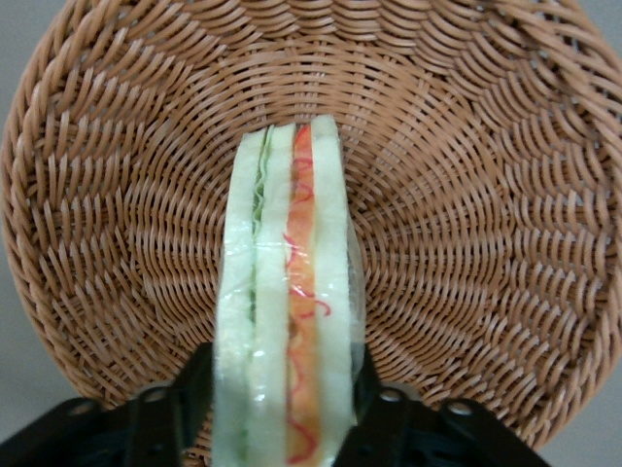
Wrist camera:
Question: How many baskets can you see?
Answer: You can see one basket.

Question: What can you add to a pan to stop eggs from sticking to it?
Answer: Butter or oil

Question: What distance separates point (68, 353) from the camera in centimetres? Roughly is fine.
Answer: approx. 20 centimetres

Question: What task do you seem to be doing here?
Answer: Moving a wrapped sandwich with a basket

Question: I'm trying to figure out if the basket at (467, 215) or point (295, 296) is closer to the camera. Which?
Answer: point (295, 296)

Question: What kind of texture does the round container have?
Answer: It has a woven, wicker-like texture.

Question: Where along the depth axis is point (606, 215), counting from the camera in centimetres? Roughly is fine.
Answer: approx. 16 centimetres

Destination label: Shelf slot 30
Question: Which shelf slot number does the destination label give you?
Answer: The label gives shelf slot 30.

